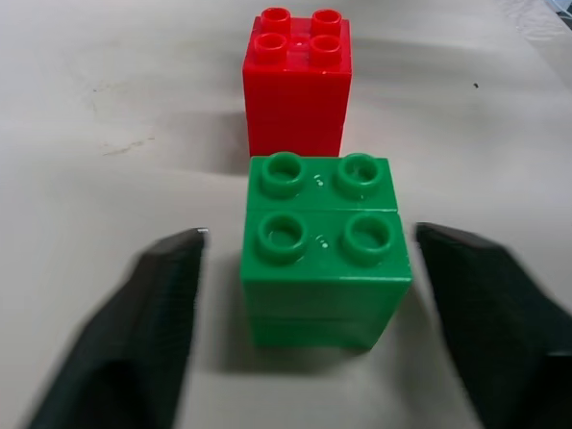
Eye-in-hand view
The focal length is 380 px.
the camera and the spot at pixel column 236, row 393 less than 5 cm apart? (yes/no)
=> no
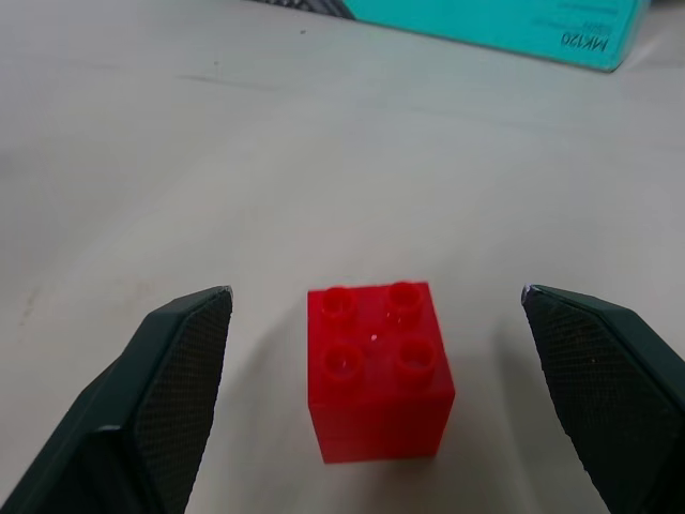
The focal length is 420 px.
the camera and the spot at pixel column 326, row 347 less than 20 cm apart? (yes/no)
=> yes
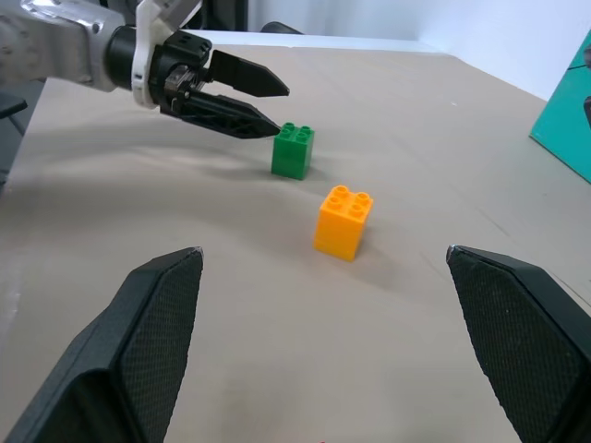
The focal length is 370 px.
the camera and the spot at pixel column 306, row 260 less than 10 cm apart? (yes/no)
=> no
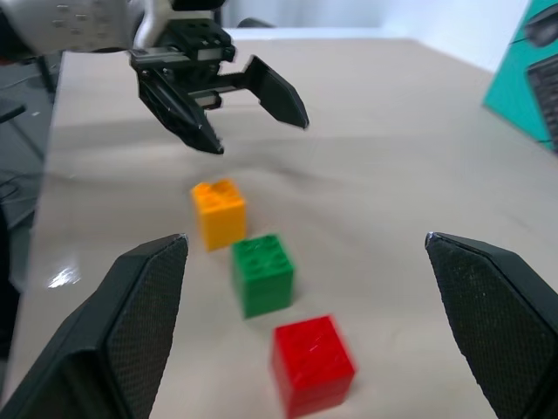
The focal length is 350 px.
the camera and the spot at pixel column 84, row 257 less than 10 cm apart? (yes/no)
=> no
